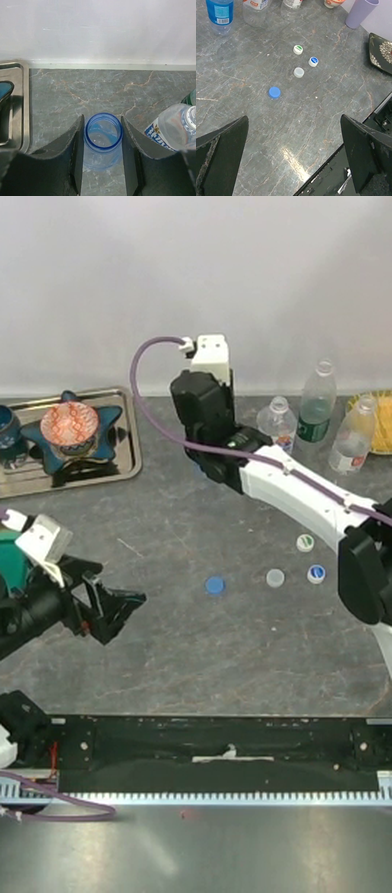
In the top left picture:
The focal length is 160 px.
The worktop at [98, 88] is at a depth of 0.410m.
The surface at [32, 81] is at a depth of 0.415m.
In camera coordinates, the blue-white label at [156, 134] has a depth of 0.239m.
In this image, the depth of the surface at [189, 90] is roughly 0.412m.
Measured from the camera, the surface at [140, 107] is 0.388m away.
The vector from the surface at [164, 80] to the worktop at [98, 88] has a length of 0.181m.
